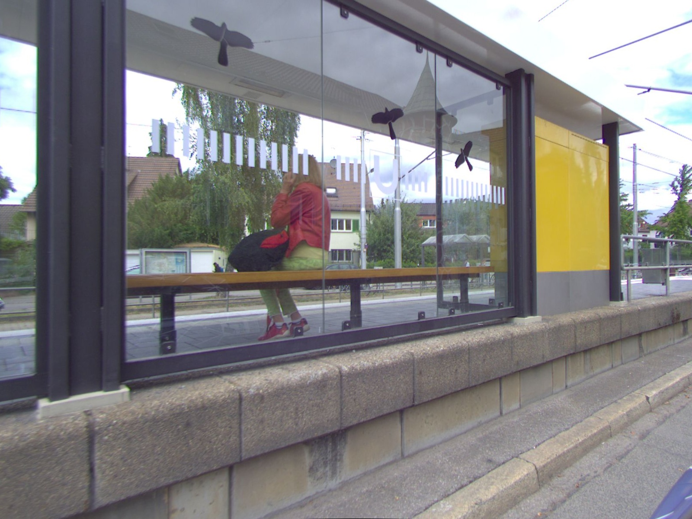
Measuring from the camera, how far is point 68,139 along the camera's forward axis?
5.70 ft

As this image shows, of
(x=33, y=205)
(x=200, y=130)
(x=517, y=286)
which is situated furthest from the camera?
(x=33, y=205)

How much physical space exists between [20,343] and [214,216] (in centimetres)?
728

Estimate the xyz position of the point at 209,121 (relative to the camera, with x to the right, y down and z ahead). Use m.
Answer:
(-0.68, -0.66, 2.15)

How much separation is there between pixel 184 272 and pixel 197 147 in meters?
0.79

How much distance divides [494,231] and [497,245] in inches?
6.1

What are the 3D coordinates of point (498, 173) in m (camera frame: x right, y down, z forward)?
(1.62, -0.88, 4.51)

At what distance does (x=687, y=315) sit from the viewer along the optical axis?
6509mm

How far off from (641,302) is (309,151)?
5.10m

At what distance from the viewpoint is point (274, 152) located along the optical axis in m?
2.37

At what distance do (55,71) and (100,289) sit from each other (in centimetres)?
86

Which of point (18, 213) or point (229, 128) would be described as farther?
point (18, 213)

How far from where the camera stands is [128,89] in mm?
1899

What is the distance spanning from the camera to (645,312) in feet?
17.7

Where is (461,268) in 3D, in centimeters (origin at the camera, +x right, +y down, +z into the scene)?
(103, 7, 380)

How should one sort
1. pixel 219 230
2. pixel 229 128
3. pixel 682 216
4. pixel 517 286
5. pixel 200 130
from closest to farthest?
1. pixel 200 130
2. pixel 229 128
3. pixel 517 286
4. pixel 219 230
5. pixel 682 216

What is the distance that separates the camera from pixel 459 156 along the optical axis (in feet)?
11.5

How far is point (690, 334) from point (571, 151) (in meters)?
4.42

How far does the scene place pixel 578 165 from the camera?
4874 mm

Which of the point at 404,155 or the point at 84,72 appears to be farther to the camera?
the point at 404,155

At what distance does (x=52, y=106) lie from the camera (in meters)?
1.71

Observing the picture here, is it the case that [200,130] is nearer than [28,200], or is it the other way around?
[200,130]

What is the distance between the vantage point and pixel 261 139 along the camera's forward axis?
234 cm
